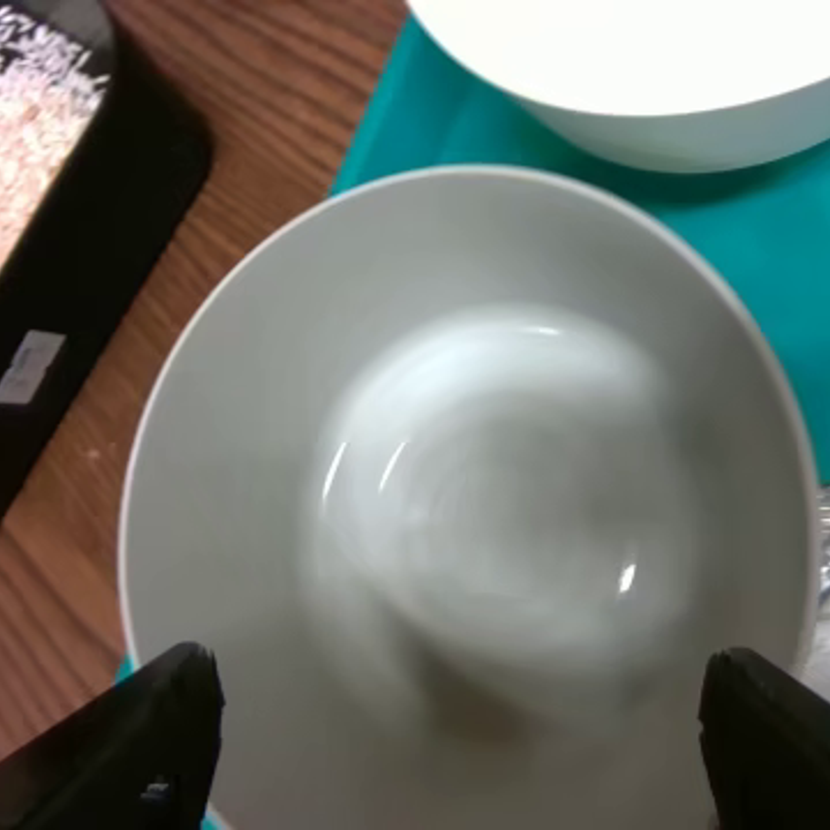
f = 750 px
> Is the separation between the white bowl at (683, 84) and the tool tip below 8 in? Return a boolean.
true
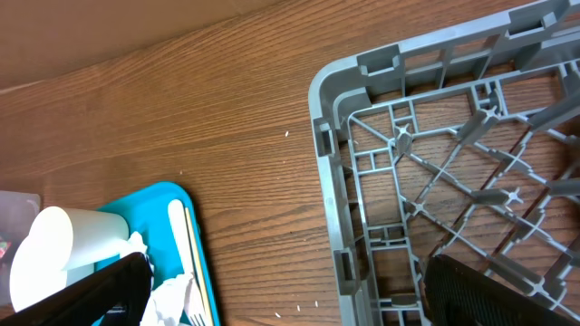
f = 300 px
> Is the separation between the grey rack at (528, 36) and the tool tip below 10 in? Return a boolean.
true
